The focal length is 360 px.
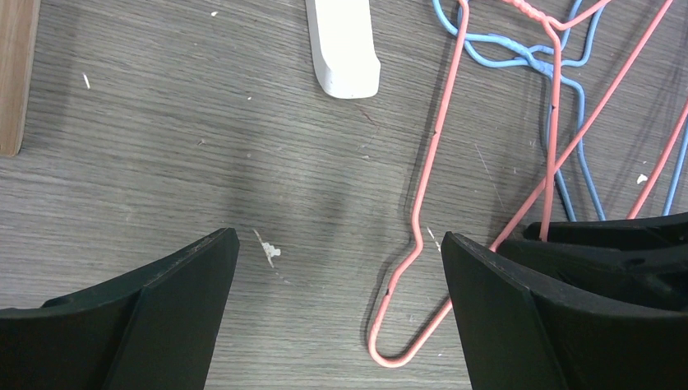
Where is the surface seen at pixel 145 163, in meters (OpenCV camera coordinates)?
(-0.100, -0.016, 0.177)

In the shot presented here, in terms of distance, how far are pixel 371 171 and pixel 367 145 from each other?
0.02 m

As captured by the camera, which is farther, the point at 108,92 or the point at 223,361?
the point at 223,361

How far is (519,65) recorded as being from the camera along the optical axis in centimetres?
23.1

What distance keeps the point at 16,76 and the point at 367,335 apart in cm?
21.6

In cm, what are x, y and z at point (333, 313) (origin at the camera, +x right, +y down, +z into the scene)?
(-0.6, 6.9, 20.7)

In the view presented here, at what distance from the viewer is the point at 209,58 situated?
7.15 inches

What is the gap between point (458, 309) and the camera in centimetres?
12.8

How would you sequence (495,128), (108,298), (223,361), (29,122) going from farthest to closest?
(495,128), (223,361), (29,122), (108,298)

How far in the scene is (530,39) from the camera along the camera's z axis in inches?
9.16

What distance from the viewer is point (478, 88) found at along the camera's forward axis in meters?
0.22

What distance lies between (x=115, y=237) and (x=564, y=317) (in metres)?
0.19

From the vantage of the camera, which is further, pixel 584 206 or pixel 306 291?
pixel 584 206

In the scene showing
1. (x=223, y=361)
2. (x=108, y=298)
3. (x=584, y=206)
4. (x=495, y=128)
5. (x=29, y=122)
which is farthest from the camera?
(x=584, y=206)

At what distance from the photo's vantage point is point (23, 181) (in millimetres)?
163

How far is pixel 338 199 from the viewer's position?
0.670ft

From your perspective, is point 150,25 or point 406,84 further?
point 406,84

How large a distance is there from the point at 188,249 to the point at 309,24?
0.430ft

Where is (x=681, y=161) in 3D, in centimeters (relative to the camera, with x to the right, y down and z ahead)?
(25.6, -2.5, 26.7)

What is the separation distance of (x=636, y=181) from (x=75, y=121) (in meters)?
0.36

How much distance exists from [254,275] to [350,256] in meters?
0.06

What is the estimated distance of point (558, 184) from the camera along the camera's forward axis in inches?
9.63

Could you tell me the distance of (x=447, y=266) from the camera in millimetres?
140
